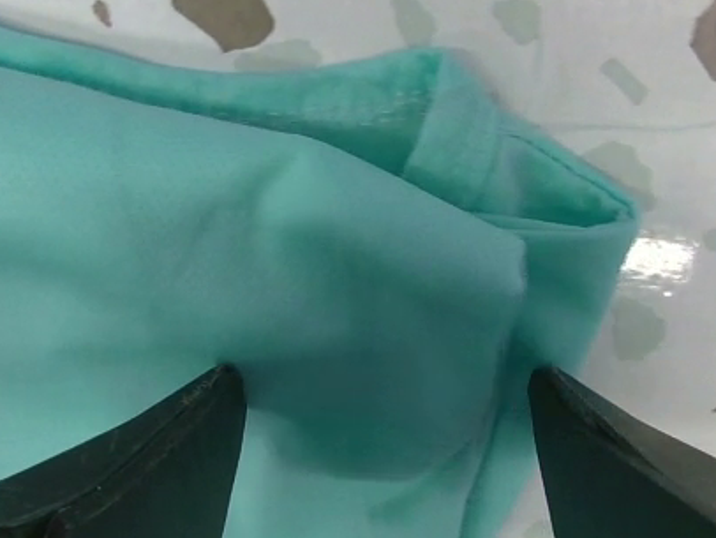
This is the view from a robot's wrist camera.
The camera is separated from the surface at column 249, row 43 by 0.14 metres.
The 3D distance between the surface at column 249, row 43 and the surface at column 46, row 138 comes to 0.04 metres.
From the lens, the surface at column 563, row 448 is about 0.12 metres away.
